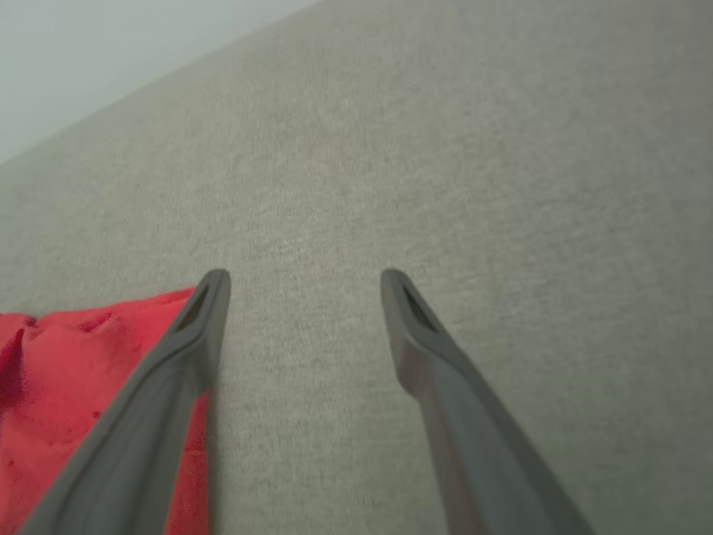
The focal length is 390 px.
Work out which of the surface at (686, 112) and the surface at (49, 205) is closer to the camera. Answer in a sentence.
For the surface at (686, 112) versus the surface at (49, 205), closer to the camera is the surface at (686, 112).

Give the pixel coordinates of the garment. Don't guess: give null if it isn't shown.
(15, 420)

